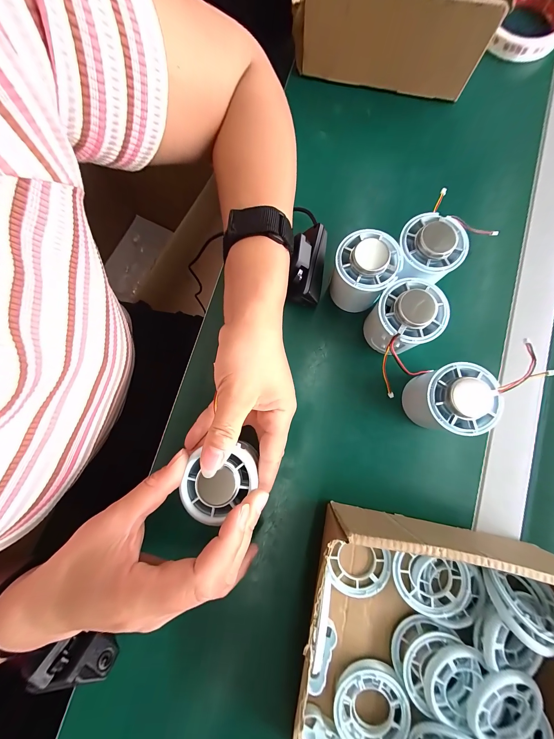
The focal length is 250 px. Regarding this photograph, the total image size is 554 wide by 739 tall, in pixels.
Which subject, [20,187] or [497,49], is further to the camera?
[497,49]

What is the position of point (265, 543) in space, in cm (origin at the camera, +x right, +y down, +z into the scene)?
(-1.0, 16.0, 22.4)

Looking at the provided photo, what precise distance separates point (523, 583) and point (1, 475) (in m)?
0.396

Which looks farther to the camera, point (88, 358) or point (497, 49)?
point (497, 49)

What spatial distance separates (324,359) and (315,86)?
0.327 metres

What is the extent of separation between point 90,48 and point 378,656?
46.2cm

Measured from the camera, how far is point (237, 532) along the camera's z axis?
0.149m

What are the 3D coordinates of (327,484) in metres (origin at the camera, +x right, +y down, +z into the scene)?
(0.049, 0.109, 0.231)

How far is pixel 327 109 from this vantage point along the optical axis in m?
0.296

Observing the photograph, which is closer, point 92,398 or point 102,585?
point 102,585

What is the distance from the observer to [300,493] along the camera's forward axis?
0.231 metres

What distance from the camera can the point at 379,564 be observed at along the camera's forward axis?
8.30 inches

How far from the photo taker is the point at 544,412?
0.226 m

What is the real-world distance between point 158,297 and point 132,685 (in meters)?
0.679

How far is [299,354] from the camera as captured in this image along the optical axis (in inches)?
9.96

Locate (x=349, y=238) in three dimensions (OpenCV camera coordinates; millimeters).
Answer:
(64, -112, 216)

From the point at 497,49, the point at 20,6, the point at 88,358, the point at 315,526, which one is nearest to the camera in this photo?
the point at 20,6

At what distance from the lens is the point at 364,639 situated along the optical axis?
0.207 meters

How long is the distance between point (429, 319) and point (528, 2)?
1.521ft

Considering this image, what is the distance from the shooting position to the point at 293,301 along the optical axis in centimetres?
25.0

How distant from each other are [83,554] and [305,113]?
1.518ft

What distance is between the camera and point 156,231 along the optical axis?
107.1cm

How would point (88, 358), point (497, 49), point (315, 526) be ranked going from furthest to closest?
point (497, 49)
point (315, 526)
point (88, 358)
